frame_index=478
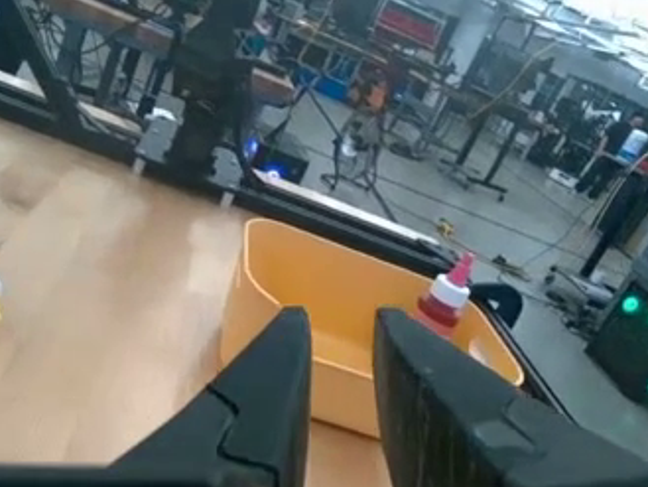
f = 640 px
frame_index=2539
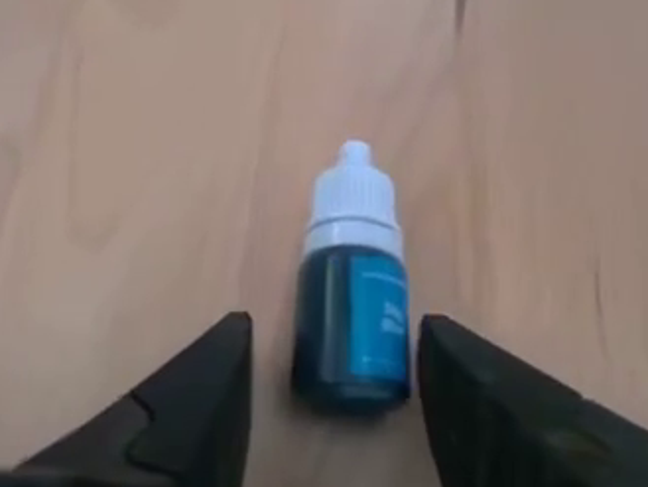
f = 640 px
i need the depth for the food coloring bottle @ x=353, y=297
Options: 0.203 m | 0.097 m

0.097 m

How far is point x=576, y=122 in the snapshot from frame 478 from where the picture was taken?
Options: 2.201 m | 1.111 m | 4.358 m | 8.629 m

4.358 m

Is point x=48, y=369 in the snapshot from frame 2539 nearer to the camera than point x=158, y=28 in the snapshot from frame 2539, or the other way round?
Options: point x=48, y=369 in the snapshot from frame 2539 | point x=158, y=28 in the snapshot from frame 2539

point x=48, y=369 in the snapshot from frame 2539

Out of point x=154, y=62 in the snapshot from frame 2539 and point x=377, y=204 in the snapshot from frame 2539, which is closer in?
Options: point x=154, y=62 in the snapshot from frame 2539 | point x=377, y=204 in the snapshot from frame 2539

point x=377, y=204 in the snapshot from frame 2539

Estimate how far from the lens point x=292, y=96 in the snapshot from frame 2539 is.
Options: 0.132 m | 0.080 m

0.132 m

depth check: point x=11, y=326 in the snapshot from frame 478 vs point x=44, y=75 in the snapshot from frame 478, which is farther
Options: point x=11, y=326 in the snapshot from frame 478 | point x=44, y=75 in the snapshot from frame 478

point x=44, y=75 in the snapshot from frame 478

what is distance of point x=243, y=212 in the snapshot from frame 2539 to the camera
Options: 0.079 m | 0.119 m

0.119 m

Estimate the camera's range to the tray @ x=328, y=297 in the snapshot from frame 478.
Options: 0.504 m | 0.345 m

0.504 m

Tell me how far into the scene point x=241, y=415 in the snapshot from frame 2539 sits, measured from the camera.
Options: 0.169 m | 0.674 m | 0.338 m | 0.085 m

0.085 m

